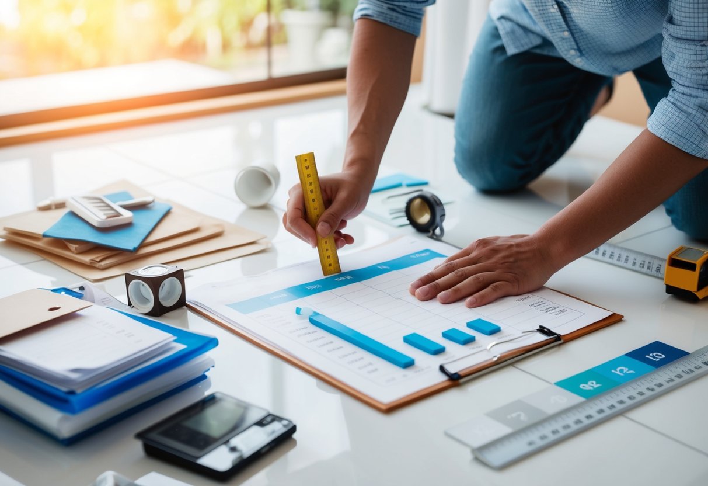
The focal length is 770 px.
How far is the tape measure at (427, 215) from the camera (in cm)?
160.0
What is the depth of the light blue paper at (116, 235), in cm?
147.1
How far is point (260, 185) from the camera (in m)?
1.773
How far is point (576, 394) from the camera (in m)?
1.017
